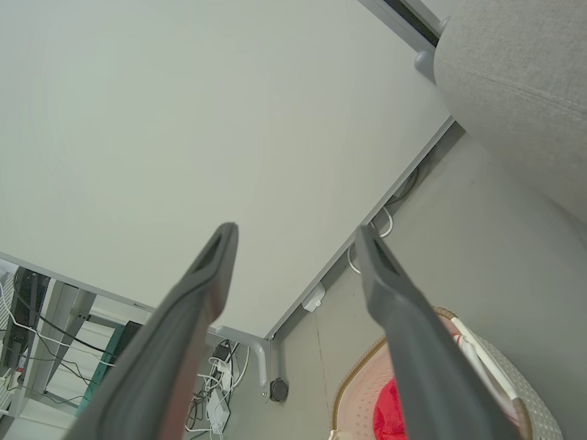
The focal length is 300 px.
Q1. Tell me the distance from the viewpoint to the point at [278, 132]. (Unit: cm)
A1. It's roughly 68.5 cm from the lens.

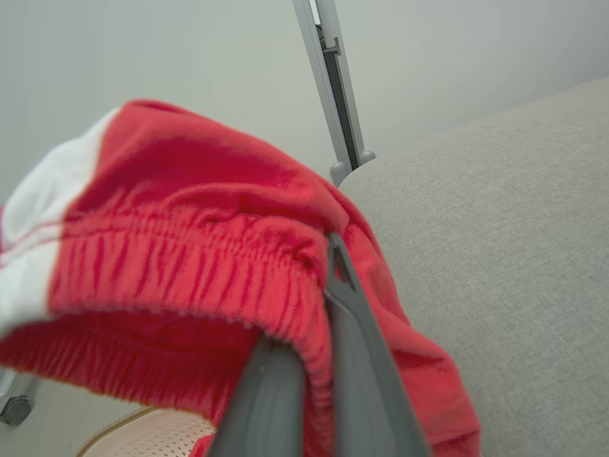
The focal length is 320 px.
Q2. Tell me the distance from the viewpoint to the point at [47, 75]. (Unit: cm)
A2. It's roughly 55.5 cm from the lens.

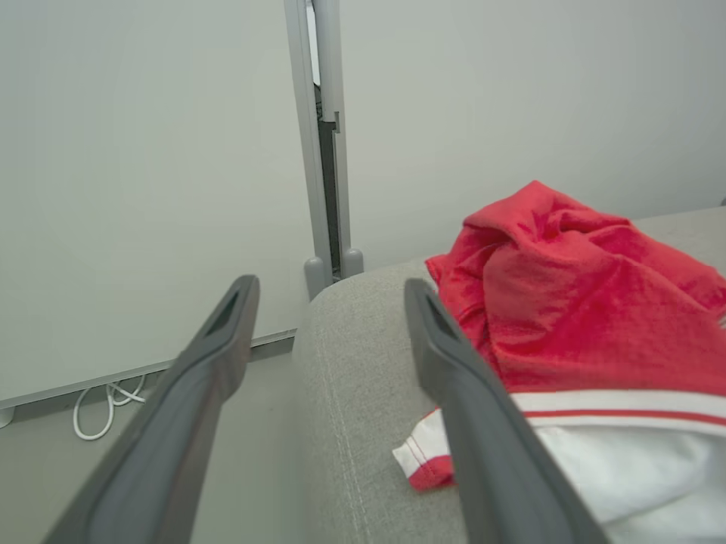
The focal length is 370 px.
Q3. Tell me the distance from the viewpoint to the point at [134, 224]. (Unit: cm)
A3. It's roughly 57.1 cm from the lens.

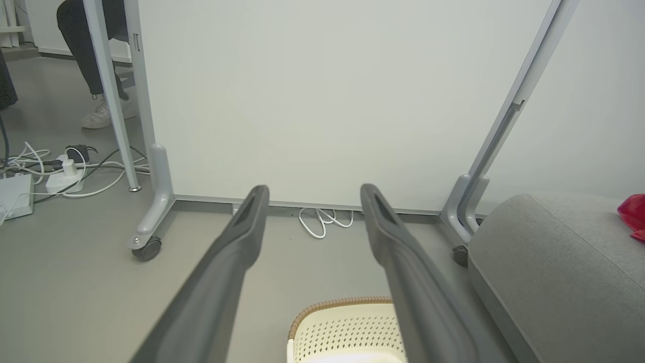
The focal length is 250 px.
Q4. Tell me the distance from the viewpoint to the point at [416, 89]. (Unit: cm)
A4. It's roughly 66.0 cm from the lens.

